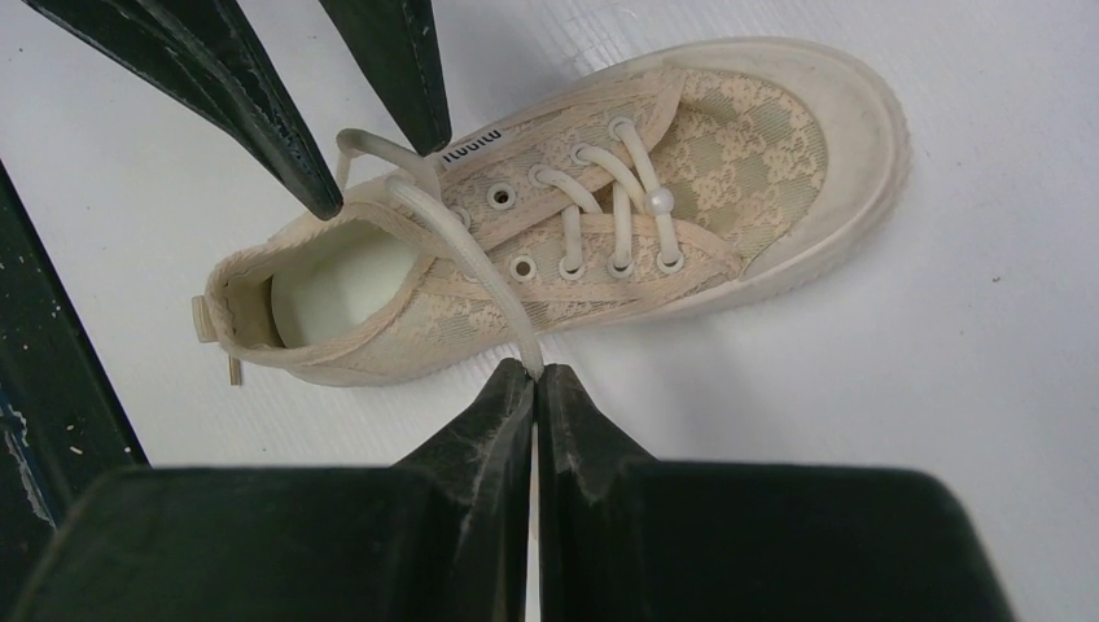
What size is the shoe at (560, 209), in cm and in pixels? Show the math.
True size ≈ 22.3 cm
Opposite edges: (206, 290), (906, 131)
Size in pixels = √((906 - 206)² + (290 - 131)²) = 718 px
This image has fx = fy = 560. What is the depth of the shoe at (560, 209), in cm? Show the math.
Depth = focal length · true size / size in pixels = 560 · 22.3 / 718 = 17.4 cm
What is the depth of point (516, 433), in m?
0.094
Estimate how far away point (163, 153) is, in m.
0.282
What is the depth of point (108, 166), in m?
0.289
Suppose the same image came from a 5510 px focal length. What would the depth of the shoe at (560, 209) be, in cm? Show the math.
Depth = focal length · true size / size in pixels = 5510 · 22.3 / 718 = 171.1 cm
